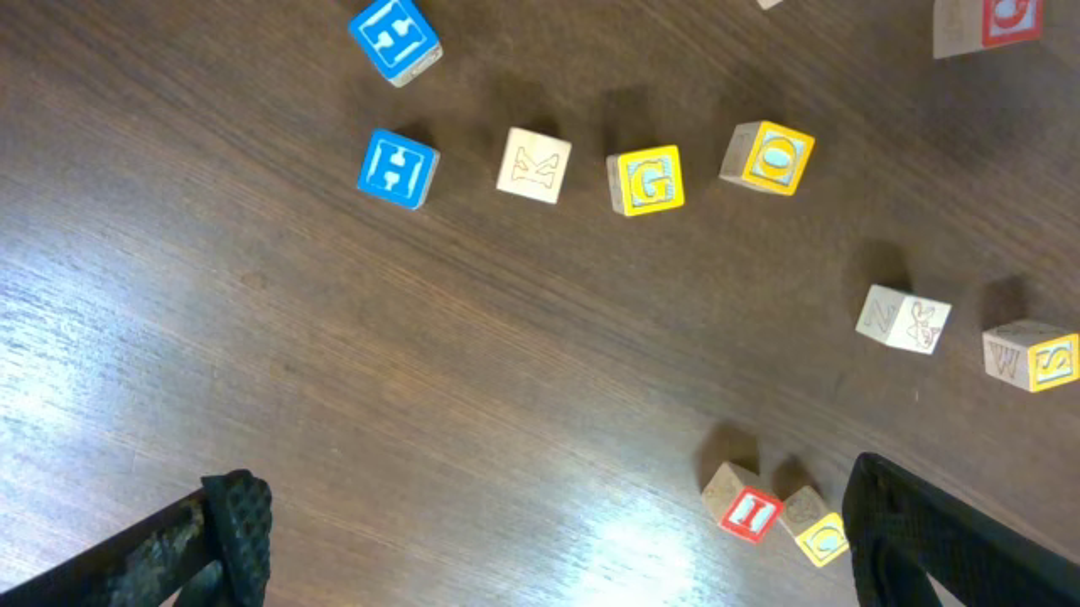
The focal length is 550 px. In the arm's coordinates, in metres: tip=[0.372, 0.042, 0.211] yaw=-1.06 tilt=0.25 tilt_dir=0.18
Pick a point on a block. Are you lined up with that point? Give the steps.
Block: pixel (1030, 348)
Going straight down, the gripper lands at: (508, 278)
Error right in the picture ≈ 0.300 m
Error up in the picture ≈ -0.036 m
Picture right, in the arm's axes = (cos(yaw), sin(yaw)) = (cos(-1.06), sin(-1.06)) = (0.489, -0.872)
Picture up, in the arm's axes = (-sin(yaw), cos(yaw)) = (0.872, 0.489)
Move = error right · picture right + error up · picture up = 0.300 · (0.489, -0.872) + (-0.036) · (0.872, 0.489) = (0.115, -0.279) m
Goal = tip + move = (0.372, 0.042) + (0.115, -0.279) = (0.487, -0.237) m
Distance to move = √(0.115² + (-0.279)²) = 0.302 m
Lined up (within 0.02 m)? 0.302 ≥ 0.02, so no
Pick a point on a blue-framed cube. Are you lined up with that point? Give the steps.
Blue-framed cube: pixel (399, 161)
Going straight down, the gripper lands at: (508, 278)
Error right in the picture ≈ -0.053 m
Error up in the picture ≈ 0.063 m
Picture right, in the arm's axes = (cos(yaw), sin(yaw)) = (cos(-1.06), sin(-1.06)) = (0.489, -0.872)
Picture up, in the arm's axes = (-sin(yaw), cos(yaw)) = (0.872, 0.489)
Move = error right · picture right + error up · picture up = -0.053 · (0.489, -0.872) + 0.063 · (0.872, 0.489) = (0.029, 0.077) m
Goal = tip + move = (0.372, 0.042) + (0.029, 0.077) = (0.401, 0.119) m
Distance to move = √(0.029² + 0.077²) = 0.082 m
Lined up (within 0.02 m)? 0.082 ≥ 0.02, so no
